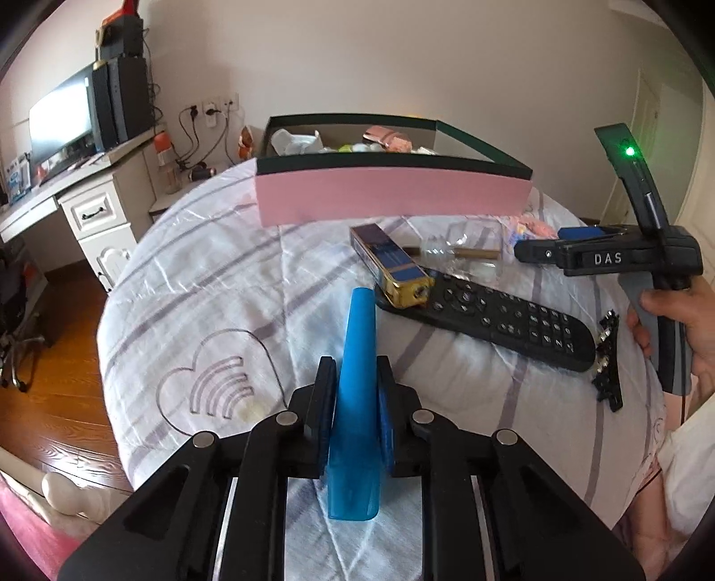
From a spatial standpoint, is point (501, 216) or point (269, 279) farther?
point (501, 216)

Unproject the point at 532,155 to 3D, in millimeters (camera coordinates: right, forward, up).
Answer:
(1282, 1443, 969)

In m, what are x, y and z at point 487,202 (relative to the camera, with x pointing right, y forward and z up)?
(0.139, 0.246, 0.093)

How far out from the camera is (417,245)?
0.202 metres

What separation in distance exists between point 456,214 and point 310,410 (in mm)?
235

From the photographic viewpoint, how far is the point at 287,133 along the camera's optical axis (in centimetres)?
24.8

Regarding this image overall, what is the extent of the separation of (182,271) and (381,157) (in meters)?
0.172

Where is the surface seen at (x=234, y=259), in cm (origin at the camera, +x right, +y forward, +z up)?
(-8.0, 17.8, 2.3)

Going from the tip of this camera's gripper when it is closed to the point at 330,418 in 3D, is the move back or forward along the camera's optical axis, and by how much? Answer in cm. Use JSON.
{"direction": "back", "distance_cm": 4.6}

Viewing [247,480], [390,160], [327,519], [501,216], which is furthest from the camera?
[501,216]

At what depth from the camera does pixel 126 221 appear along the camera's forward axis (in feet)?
2.251

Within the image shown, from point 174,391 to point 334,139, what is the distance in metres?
0.397

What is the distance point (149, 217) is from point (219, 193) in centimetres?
89.4

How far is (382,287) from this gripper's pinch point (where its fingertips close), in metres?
0.046

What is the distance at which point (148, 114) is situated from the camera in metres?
0.749

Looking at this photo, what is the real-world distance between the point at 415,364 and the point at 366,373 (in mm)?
38

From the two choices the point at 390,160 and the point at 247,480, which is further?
the point at 390,160

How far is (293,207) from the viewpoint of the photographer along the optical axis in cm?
21.1

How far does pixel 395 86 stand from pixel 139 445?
1.482 metres

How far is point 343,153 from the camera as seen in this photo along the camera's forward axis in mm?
191

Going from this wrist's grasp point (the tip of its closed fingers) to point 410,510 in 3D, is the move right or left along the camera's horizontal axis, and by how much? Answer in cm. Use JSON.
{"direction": "right", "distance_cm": 2.3}

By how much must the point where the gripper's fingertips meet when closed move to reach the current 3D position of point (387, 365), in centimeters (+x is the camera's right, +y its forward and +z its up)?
(1.5, -2.3, 0.6)

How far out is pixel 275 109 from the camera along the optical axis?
1.021 meters

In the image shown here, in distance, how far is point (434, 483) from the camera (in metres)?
0.048

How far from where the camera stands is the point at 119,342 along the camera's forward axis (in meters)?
0.122

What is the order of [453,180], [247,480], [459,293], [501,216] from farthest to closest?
1. [501,216]
2. [453,180]
3. [459,293]
4. [247,480]

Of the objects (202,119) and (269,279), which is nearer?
(269,279)
